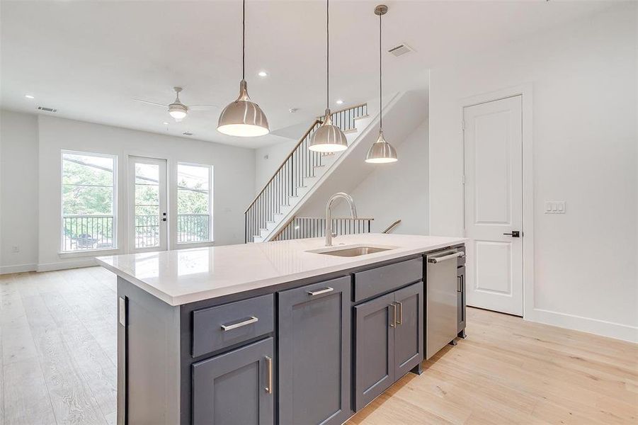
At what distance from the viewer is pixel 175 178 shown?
7.51 metres

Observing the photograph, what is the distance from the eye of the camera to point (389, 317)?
6.05 feet

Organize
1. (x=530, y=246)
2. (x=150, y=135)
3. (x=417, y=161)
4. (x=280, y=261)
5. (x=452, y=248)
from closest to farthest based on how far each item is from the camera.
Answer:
(x=280, y=261)
(x=452, y=248)
(x=530, y=246)
(x=417, y=161)
(x=150, y=135)

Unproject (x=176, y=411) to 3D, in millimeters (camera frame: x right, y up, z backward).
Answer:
(-465, -652, -1015)

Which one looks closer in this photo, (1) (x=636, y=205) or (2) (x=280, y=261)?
(2) (x=280, y=261)

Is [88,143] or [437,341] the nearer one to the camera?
[437,341]

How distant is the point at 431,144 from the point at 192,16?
2.99 meters

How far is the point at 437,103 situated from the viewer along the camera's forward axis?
3.94 metres

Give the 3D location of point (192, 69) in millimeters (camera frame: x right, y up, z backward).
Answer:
(-1590, 1798, -3891)

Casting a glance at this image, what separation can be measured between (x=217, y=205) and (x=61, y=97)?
402 cm

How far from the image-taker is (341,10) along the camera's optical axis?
2764 millimetres

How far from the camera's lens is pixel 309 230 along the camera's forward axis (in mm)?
6723

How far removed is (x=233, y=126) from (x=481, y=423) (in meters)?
2.13

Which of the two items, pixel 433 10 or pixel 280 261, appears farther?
pixel 433 10

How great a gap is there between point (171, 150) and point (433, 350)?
7.21 metres

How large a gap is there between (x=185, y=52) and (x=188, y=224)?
5192mm

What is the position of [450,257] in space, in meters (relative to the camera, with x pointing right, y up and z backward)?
(1.01, -0.35, -2.39)

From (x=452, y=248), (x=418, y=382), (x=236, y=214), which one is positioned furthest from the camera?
(x=236, y=214)

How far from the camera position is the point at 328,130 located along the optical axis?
2.26 metres

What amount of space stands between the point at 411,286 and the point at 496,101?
8.57ft

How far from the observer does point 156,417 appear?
1173 millimetres

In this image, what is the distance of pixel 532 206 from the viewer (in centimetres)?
320

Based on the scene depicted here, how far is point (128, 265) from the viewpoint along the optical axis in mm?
1441
